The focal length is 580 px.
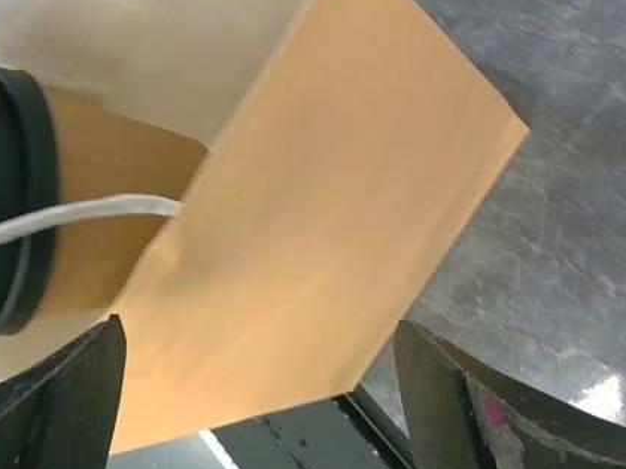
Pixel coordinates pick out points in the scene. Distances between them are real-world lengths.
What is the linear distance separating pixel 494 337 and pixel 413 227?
0.384 feet

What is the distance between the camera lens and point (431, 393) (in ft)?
0.39

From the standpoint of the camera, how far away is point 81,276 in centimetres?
17.7

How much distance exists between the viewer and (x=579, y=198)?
34.9cm

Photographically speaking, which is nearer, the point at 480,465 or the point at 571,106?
the point at 480,465

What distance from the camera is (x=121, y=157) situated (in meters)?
0.18

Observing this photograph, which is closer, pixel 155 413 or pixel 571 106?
pixel 155 413

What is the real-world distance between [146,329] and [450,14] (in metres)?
0.29

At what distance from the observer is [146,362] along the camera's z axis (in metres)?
0.20

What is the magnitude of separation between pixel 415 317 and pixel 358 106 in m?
0.23

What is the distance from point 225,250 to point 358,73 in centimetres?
7.0

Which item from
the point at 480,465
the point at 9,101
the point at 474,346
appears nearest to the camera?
the point at 480,465

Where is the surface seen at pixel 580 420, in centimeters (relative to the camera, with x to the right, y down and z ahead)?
(3.8, 2.7, 8.5)

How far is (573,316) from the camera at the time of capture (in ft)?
1.16

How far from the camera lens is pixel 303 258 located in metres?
0.23

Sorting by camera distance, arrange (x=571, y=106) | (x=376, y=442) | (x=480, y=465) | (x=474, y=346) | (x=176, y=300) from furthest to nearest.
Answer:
1. (x=376, y=442)
2. (x=474, y=346)
3. (x=571, y=106)
4. (x=176, y=300)
5. (x=480, y=465)

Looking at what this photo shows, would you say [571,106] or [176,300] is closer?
[176,300]

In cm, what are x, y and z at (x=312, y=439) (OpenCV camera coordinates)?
(-0.1, 15.8, 44.4)

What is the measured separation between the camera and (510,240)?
0.37 m

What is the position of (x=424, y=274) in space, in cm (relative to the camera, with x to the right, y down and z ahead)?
(7.0, 2.6, 37.6)

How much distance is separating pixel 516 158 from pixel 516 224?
4.0cm

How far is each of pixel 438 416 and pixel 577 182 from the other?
0.905 feet

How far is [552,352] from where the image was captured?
360 millimetres
